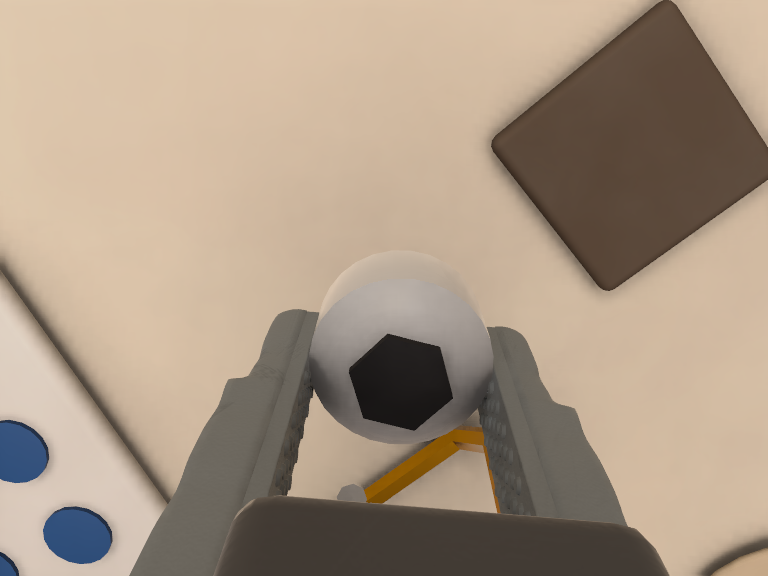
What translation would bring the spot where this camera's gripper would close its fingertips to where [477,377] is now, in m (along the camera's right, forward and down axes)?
(0.016, -0.029, 0.004)

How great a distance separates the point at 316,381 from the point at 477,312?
38mm

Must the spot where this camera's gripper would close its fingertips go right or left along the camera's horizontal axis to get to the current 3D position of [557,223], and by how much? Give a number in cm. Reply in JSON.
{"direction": "right", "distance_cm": 5.7}

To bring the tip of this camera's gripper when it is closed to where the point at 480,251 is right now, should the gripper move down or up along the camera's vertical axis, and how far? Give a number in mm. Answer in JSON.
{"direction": "up", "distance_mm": 29}

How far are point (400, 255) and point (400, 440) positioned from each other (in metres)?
0.042

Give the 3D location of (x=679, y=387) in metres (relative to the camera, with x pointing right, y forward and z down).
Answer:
(0.117, 0.261, 0.039)

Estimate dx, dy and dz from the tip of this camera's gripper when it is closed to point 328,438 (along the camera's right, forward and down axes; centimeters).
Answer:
(-2.6, 10.3, 4.6)

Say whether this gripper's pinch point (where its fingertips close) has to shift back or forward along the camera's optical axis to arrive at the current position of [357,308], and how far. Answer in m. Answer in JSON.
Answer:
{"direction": "back", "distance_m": 0.033}

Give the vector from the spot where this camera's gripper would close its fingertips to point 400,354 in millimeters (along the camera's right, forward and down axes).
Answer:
(0, -37, -2)

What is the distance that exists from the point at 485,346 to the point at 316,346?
0.118 ft

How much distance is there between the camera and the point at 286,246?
9.57 inches

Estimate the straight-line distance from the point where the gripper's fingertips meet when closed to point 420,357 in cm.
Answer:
3.7

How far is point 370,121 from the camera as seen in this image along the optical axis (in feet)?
0.745

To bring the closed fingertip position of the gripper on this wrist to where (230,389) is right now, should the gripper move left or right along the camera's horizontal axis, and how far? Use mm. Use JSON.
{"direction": "left", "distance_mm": 33}

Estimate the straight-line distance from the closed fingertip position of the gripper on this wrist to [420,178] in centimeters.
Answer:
8.6

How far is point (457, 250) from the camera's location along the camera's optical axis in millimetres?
243

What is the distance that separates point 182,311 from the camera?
0.829 feet

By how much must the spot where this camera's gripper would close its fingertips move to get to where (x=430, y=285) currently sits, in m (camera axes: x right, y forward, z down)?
(0.006, -0.032, -0.016)

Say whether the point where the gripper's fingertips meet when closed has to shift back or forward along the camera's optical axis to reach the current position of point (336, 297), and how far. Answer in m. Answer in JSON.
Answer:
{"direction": "back", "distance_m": 0.027}

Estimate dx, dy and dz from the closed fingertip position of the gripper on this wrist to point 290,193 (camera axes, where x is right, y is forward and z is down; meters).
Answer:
(-0.037, 0.068, -0.049)
